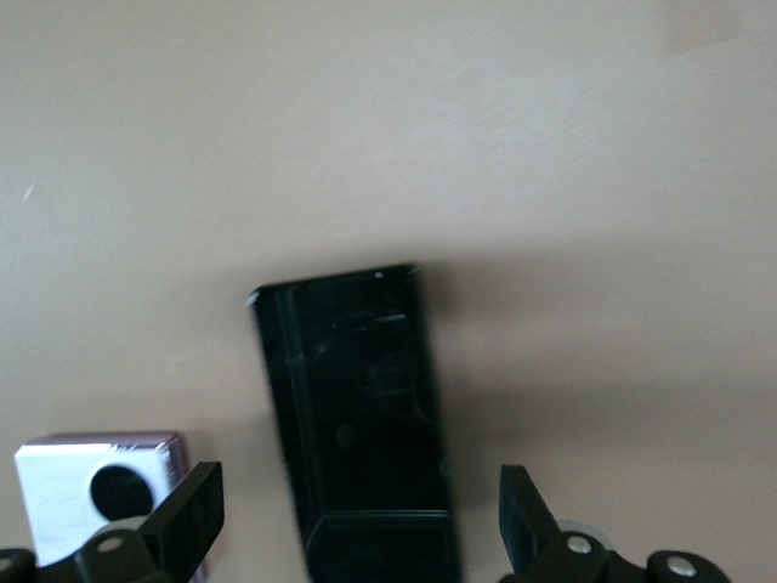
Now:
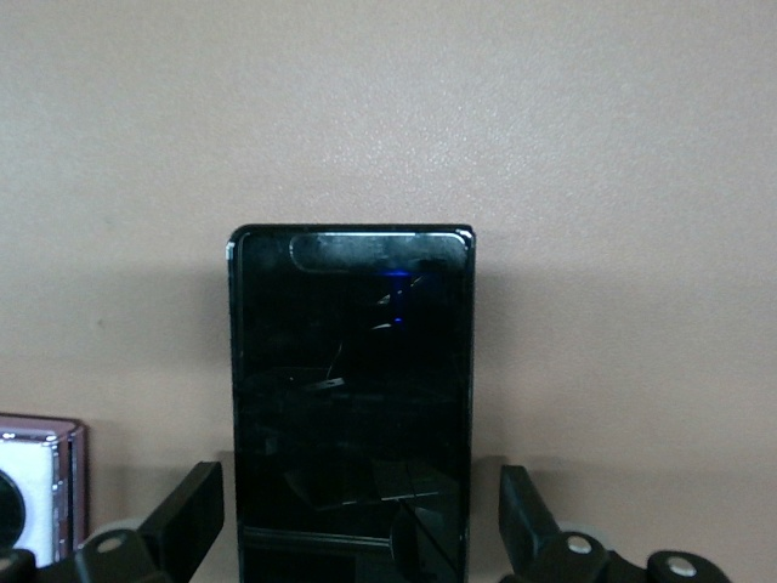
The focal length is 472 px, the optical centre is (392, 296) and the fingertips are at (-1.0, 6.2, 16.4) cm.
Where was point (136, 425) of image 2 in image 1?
[213, 430]
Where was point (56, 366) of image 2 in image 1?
[155, 396]
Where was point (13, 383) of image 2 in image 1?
[130, 411]
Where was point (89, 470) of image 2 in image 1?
[187, 463]
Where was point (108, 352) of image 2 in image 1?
[186, 383]
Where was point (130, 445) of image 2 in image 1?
[211, 444]
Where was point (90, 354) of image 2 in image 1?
[175, 386]
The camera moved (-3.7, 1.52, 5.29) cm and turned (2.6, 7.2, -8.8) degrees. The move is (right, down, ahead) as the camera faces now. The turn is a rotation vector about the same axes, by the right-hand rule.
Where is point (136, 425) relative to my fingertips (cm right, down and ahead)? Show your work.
In image 1: (213, 430)
Lens distortion: small
Corrected for the turn = (213, 430) rotated by (-2.6, -7.2, 8.8) degrees = (117, 426)
Shift in x = 117 - 136 = -19 px
Pixels from centre = 117 - 392 = -275 px
Depth = (focal length · move right - pixels from centre · move ahead) / shift = (472 · (-3.7) - (-275) · 5.29) / (-19) = (-1746.4 - (-1454.75)) / (-19) = -291.65 / (-19) = 15.3 cm
Right of the camera = (x - centre x) · depth / focal length = (136 - 392) · 15.3 / 472 = -8.3 cm
Down from the camera = (y - centre y) · depth / focal length = (425 - 296) · 15.3 / 472 = 4.2 cm
Offset = (right, down, depth) - fingertips = (-8.3, 4.2, 15.3) - (-1.0, 6.2, 16.4) = (-7.3, -2.0, -1.1) cm
Between the fingers? no
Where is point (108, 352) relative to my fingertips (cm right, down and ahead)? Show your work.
In image 1: (186, 383)
Lens distortion: small
Corrected for the turn = (186, 383) rotated by (-2.6, -7.2, 8.8) degrees = (95, 372)
Shift in y = 372 - 352 = 20 px
Pixels from centre = 372 - 296 = 76 px
Depth = (focal length · move down - pixels from centre · move ahead) / shift = (472 · 1.52 - 76 · 5.29) / 20 = (717.44 - 402.04) / 20 = 315.4 / 20 = 15.8 cm
Right of the camera = (x - centre x) · depth / focal length = (108 - 392) · 15.8 / 472 = -9.5 cm
Down from the camera = (y - centre y) · depth / focal length = (352 - 296) · 15.8 / 472 = 1.9 cm
Offset = (right, down, depth) - fingertips = (-9.5, 1.9, 15.8) - (-1.0, 6.2, 16.4) = (-8.5, -4.3, -0.6) cm
Between the fingers? no
